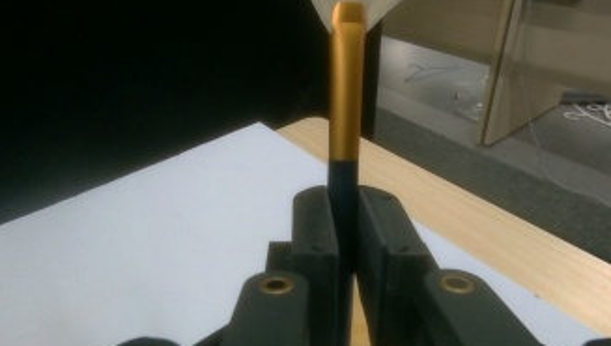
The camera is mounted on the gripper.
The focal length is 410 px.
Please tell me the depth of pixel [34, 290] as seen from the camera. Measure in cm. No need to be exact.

34 cm

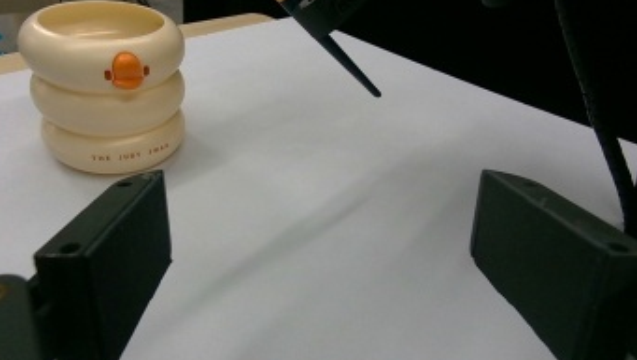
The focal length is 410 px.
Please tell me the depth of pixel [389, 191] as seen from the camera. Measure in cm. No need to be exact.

34 cm

